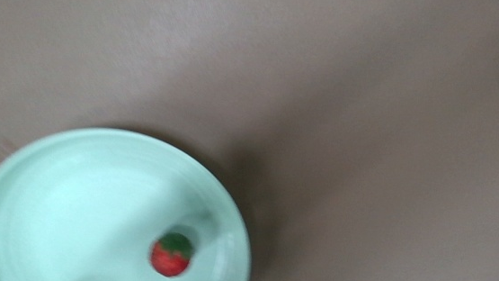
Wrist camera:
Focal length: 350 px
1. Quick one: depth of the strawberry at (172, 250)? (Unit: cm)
25.0
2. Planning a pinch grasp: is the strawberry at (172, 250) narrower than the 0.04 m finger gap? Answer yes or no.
yes
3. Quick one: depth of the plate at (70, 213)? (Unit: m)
0.259
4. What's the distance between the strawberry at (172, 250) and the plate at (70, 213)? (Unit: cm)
8.2
